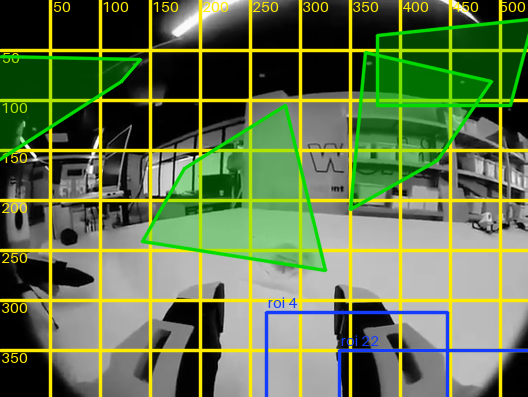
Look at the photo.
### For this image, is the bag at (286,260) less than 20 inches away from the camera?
Yes.

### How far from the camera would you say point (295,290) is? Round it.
9 inches.

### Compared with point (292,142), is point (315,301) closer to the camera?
Yes.

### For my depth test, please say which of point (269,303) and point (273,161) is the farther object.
Point (273,161).

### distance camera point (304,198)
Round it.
109 inches.

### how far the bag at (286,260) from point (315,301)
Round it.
4 inches.

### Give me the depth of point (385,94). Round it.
81 inches.

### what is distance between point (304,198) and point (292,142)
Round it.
38 inches.

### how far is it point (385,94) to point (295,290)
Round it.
130 inches.

